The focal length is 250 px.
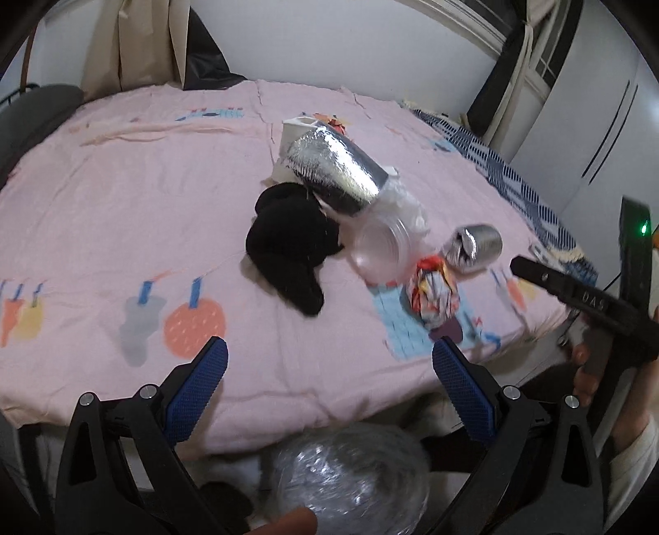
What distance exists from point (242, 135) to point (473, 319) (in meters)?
0.410

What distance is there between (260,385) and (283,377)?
1.7cm

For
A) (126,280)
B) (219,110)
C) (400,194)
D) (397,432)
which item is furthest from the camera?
(219,110)

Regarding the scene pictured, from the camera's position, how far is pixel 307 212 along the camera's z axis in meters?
0.179

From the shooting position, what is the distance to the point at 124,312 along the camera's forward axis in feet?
0.470

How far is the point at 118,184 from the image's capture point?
0.740 ft

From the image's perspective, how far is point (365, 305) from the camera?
8.13 inches

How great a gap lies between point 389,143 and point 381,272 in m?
0.384

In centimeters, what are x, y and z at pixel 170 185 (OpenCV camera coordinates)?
(-18.4, -9.6, 24.3)

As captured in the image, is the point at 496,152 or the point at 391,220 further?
the point at 496,152

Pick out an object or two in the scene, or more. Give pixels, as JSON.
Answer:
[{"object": "clear plastic cup", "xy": [381, 249]}]

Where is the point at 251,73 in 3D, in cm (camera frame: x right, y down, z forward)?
(-27.2, -69.0, 67.0)

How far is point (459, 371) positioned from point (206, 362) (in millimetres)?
99

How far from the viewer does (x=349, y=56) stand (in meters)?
0.697

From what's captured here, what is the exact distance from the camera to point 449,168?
501 mm

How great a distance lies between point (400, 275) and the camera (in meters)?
0.210

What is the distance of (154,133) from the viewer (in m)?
0.312

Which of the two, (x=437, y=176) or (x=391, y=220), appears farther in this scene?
(x=437, y=176)
